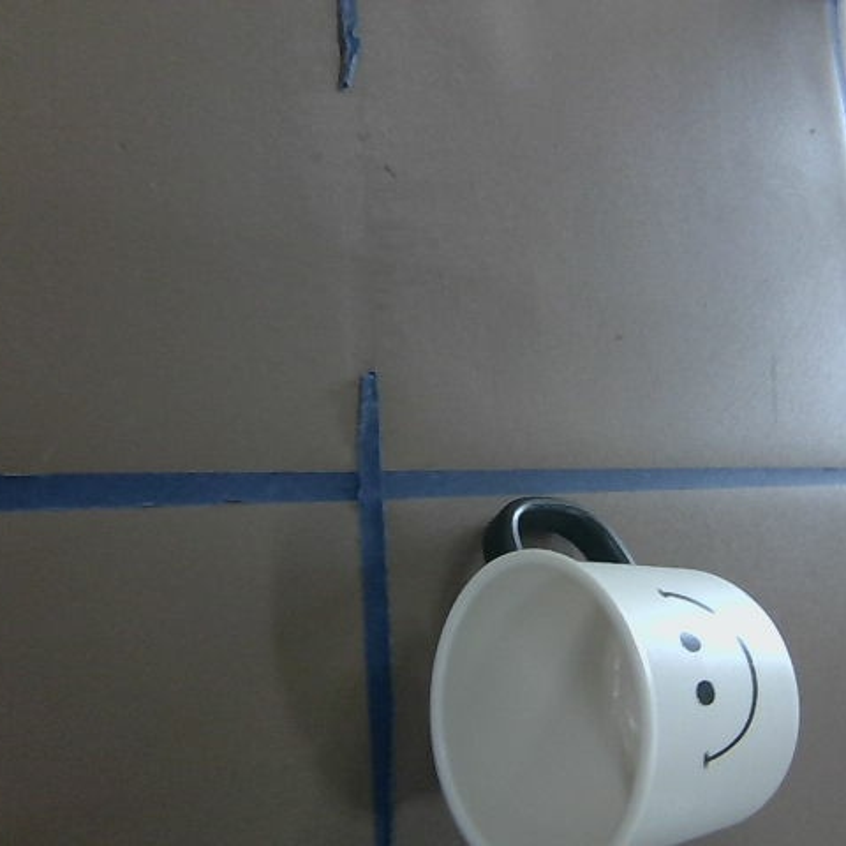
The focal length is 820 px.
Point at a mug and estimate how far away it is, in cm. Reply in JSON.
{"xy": [589, 730], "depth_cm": 28.5}
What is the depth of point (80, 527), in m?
0.220
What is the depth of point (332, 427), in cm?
27.3
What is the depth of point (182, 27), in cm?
26.5
